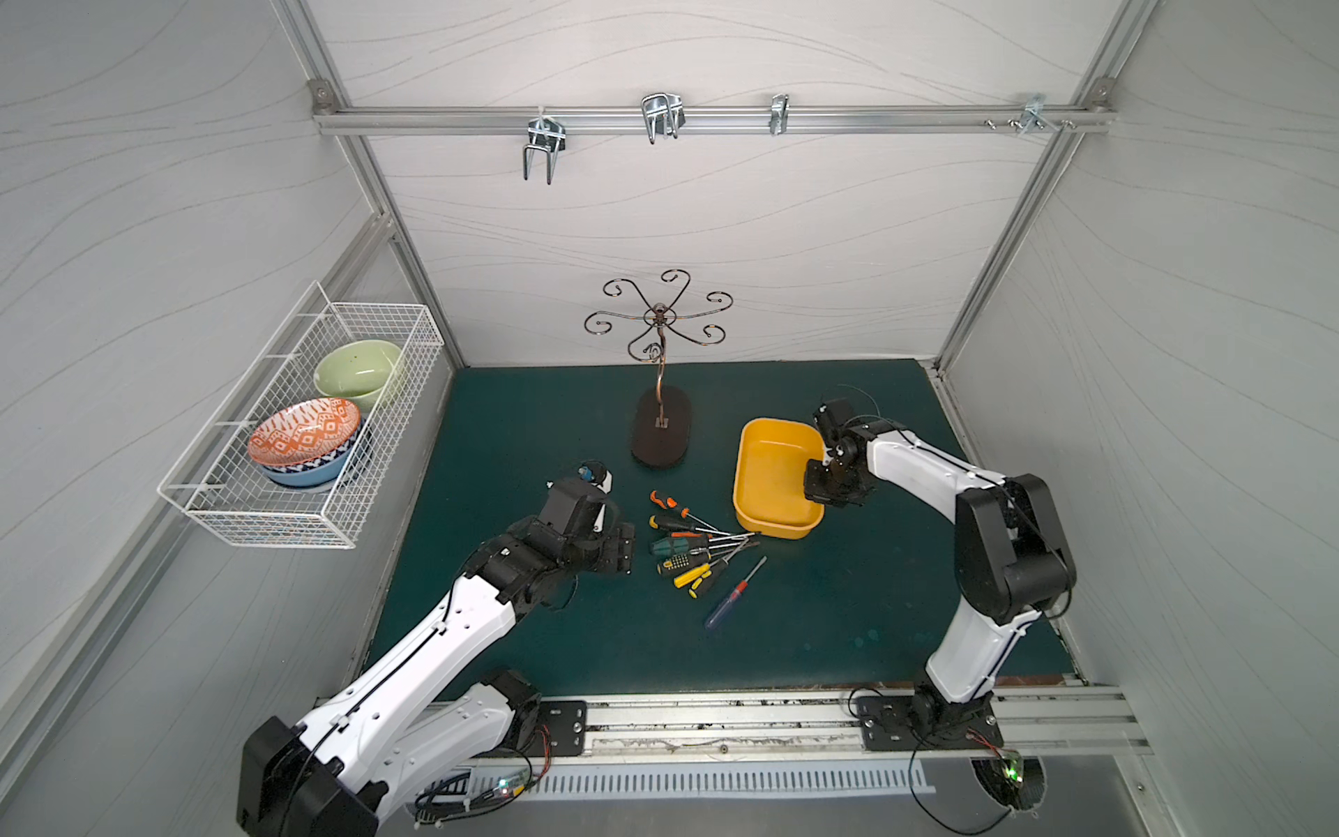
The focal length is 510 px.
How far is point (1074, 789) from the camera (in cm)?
70.9
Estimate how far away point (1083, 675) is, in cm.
84.1
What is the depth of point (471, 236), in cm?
99.4
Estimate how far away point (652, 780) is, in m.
0.72
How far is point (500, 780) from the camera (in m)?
0.70
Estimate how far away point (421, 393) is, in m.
0.76
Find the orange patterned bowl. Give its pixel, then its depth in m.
(320, 426), 0.657 m
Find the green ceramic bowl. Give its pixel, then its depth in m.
(359, 370), 0.750 m
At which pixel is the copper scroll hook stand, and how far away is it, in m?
(648, 345), 0.798 m
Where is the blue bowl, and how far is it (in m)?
(324, 470), 0.583 m
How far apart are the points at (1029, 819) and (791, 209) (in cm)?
101.1
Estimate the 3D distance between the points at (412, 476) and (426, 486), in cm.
5.0
